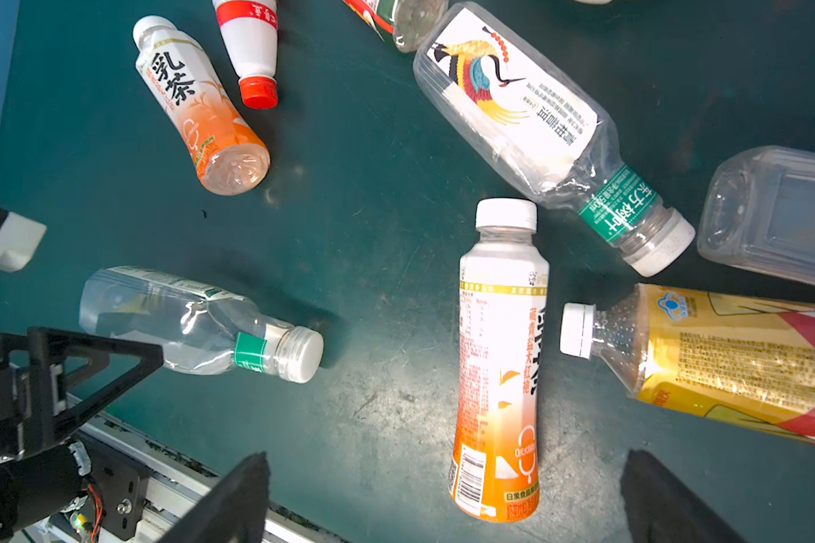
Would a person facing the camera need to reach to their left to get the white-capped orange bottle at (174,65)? No.
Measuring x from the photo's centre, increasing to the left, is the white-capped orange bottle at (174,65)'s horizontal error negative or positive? Positive.
